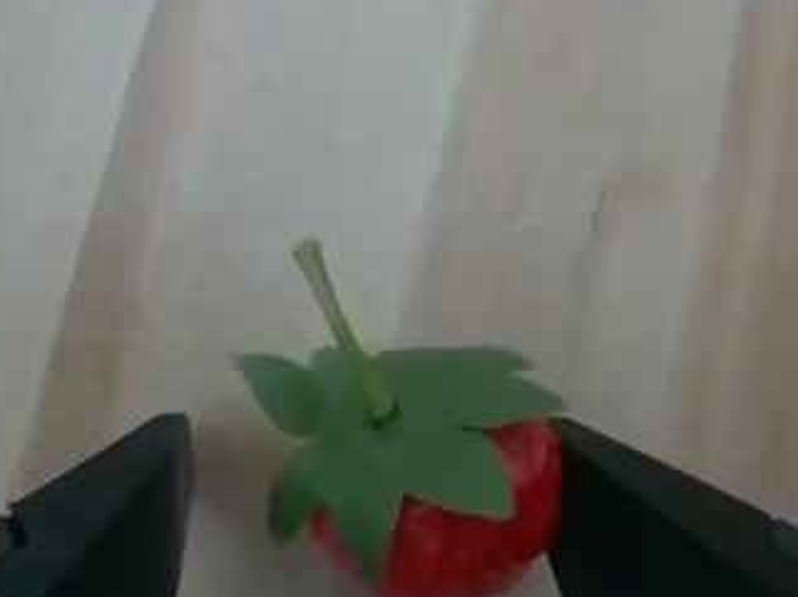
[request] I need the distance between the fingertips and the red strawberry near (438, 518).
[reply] Looks like 0.02m.
